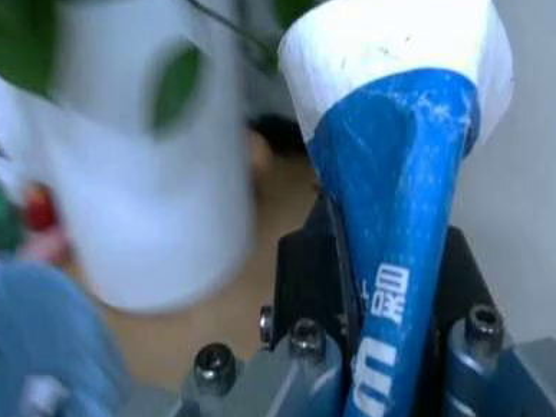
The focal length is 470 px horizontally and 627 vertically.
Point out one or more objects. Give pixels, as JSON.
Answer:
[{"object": "blue-and-white wrapper", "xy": [398, 230]}]

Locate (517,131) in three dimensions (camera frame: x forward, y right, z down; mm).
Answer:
(279, 151, -36)

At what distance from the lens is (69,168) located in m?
0.760

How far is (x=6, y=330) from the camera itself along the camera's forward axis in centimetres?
38.1

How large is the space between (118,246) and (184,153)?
0.186 meters

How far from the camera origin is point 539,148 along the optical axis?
0.265 meters

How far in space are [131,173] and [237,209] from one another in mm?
187

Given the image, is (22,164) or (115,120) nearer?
(115,120)

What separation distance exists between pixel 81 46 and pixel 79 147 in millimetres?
164

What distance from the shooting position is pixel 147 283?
821 mm

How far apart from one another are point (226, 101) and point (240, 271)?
26.7 centimetres

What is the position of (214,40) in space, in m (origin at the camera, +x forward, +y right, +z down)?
(0.690, -0.091, -0.184)

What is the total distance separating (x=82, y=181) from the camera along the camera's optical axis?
76.1 centimetres

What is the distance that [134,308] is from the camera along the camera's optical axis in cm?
86.3

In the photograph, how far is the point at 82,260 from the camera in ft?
2.846

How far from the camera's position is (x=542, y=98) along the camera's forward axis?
256mm

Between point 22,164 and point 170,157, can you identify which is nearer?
point 170,157

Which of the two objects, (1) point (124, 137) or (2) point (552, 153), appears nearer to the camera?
(2) point (552, 153)
